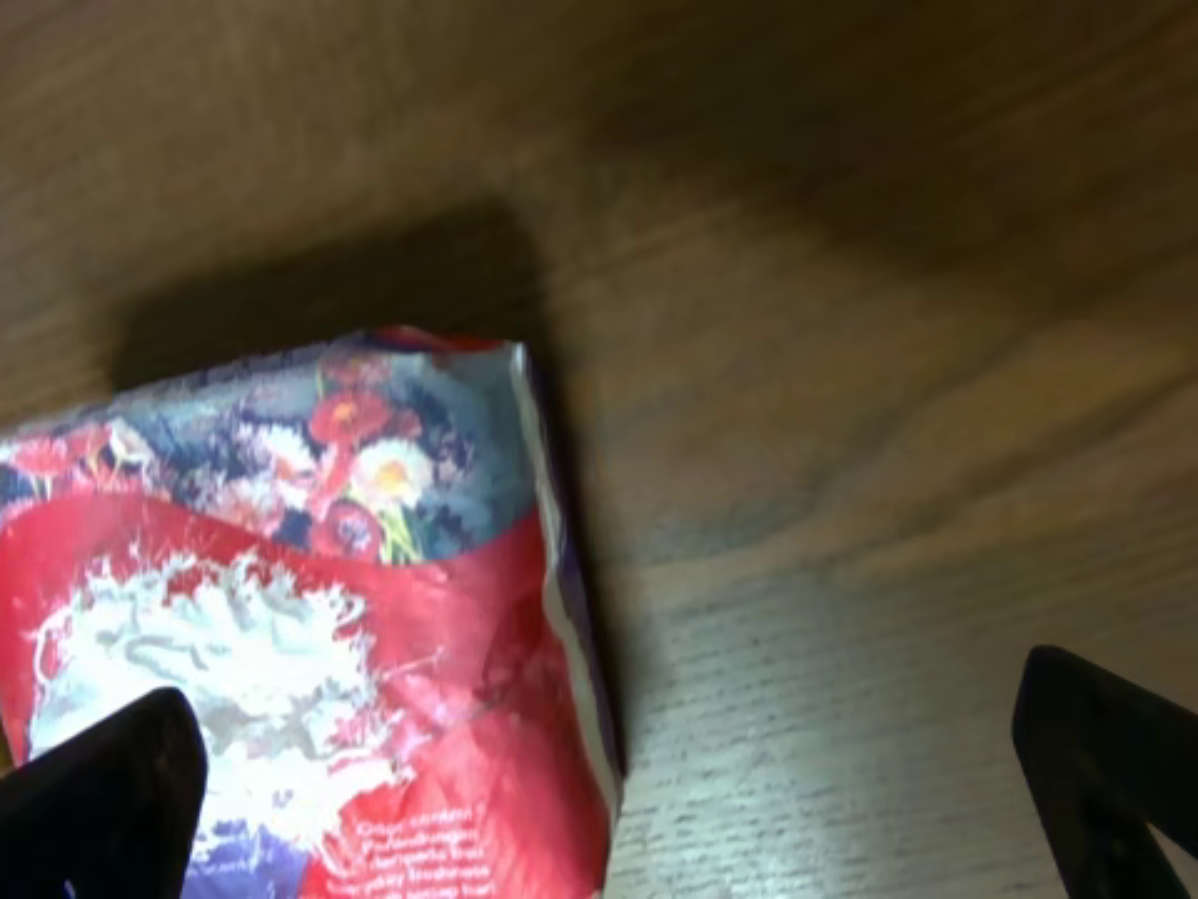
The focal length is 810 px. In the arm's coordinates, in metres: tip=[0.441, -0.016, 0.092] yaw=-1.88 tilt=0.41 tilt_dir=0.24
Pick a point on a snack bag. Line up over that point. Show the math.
Snack bag: pixel (260, 538)
Where the gripper would land: (678, 562)
Error right in the image ≈ -0.071 m
Error up in the image ≈ 0.013 m
Image right, in the arm's axes = (cos(yaw), sin(yaw)) = (cos(-1.88), sin(-1.88)) = (-0.304, -0.953)
Image up, in the arm's axes = (-sin(yaw), cos(yaw)) = (0.953, -0.304)
Move = error right × image right + error up × image up = -0.071 × (-0.304, -0.953) + 0.013 × (0.953, -0.304) = (0.034, 0.064) m
Goal = tip + move = (0.441, -0.016) + (0.034, 0.064) = (0.475, 0.048) m
Distance to move = √(0.034² + 0.064²) = 0.072 m
Lined up before moving (within 0.02 m)? 0.072 ≥ 0.02, so no
